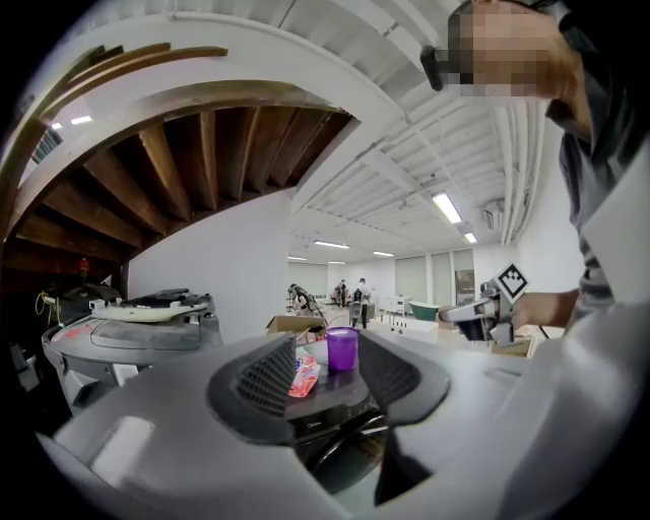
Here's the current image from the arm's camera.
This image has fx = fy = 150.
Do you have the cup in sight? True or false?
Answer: True.
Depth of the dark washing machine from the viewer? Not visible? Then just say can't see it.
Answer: can't see it
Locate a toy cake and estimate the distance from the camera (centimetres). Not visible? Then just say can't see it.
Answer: can't see it
